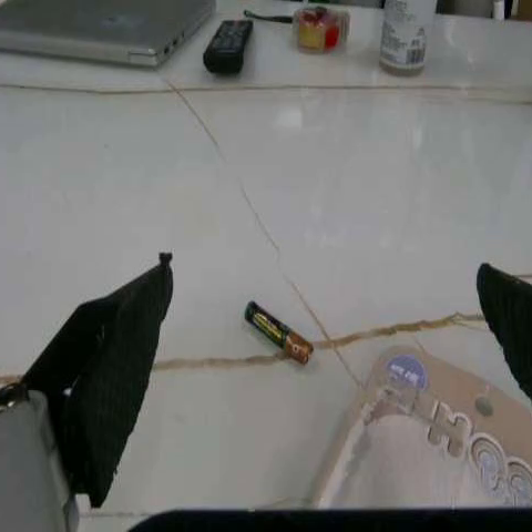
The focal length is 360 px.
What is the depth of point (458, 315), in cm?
21.7
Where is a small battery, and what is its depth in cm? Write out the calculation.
Position in the image: (278, 334)
Endpoints: (245, 310), (310, 358)
Size in pixels = sqrt((310 - 245)^2 + (358 - 310)^2) = 81 px
Real size ≈ 4.4 cm
Distance from the camera = focal length * real size / size in pixels = 360 * 4.4 / 81 = 19.6 cm
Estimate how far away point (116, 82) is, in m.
0.414
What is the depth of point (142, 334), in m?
0.095
